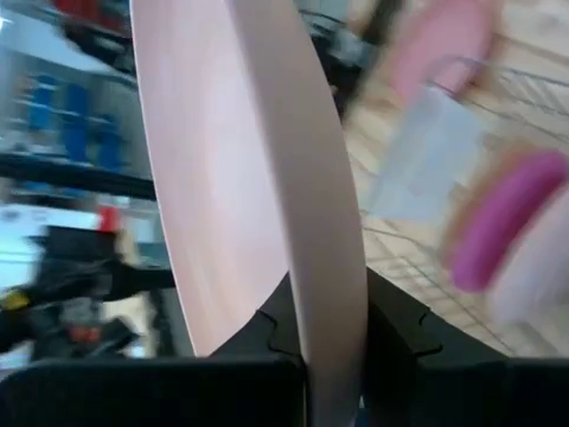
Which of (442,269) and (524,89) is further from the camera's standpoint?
(442,269)

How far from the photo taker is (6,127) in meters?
4.688

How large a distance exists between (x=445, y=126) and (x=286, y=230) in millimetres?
515

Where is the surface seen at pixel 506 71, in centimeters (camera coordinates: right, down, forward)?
(34.1, -21.8, 57.4)

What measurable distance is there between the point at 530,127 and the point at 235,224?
53.8 centimetres

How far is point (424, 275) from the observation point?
2.137ft

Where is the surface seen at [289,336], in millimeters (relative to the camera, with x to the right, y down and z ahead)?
(1, 21, 65)

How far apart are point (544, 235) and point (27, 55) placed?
594.1 cm

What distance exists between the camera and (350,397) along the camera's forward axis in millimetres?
71

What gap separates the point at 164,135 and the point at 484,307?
53.5 cm

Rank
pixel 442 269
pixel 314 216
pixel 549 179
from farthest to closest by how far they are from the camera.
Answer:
pixel 442 269, pixel 549 179, pixel 314 216

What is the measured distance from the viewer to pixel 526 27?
558mm

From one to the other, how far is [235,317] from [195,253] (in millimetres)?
46

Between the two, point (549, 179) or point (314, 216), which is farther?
point (549, 179)

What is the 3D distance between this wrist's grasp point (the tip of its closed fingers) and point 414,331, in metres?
0.043

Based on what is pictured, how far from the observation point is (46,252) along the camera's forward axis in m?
2.079

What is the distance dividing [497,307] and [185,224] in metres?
0.331

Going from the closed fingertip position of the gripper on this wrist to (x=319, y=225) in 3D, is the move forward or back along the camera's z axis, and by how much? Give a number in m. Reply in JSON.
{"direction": "back", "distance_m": 0.045}

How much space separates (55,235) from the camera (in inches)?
86.07

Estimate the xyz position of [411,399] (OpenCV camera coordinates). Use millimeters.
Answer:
(21, 30, 61)

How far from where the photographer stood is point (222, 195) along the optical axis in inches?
7.04

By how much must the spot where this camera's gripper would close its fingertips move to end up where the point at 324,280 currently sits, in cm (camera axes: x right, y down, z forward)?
(-0.8, -0.8, -4.4)

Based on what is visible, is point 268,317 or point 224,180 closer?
point 268,317

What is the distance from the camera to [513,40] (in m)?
0.572

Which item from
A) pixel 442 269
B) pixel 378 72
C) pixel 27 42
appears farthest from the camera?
pixel 27 42

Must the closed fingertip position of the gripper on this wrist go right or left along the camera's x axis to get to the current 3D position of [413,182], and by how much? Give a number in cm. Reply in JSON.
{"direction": "right", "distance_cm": 16.5}

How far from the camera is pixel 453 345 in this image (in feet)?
0.201
